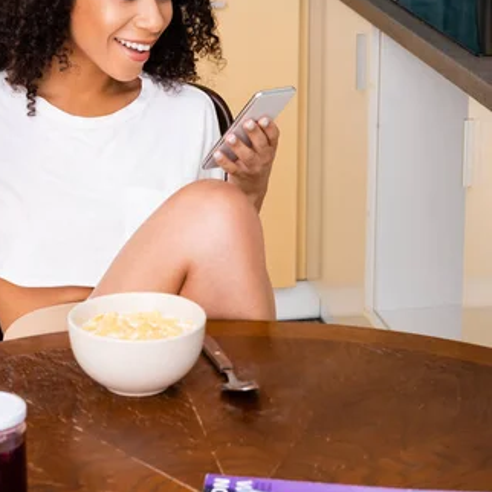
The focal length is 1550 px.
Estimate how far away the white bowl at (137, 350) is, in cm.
148.6
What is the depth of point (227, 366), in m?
1.56
